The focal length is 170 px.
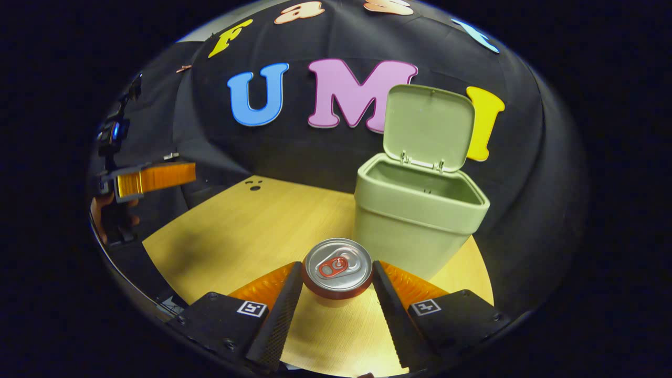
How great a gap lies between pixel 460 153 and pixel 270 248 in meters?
0.547

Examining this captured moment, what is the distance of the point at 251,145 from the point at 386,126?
625 mm

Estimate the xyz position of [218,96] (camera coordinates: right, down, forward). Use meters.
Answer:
(-0.533, -0.499, 0.486)

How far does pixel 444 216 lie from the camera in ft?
0.553

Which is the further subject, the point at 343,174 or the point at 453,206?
the point at 343,174

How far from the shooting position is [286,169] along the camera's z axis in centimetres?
74.2

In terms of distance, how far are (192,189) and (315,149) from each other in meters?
0.764

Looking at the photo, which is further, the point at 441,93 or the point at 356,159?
the point at 356,159

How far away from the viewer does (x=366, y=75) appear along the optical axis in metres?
0.386

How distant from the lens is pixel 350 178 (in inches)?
26.48

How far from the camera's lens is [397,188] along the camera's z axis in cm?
18.9

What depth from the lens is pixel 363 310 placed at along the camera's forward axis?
266mm

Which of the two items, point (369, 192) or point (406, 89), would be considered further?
point (406, 89)

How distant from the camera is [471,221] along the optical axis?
0.155m

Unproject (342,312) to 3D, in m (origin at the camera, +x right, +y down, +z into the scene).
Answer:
(0.011, 0.273, 0.262)

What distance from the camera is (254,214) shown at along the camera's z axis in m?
0.561

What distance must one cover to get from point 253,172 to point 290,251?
60.4cm

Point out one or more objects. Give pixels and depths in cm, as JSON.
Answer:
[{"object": "metal-topped pop can", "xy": [337, 268], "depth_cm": 11.8}]
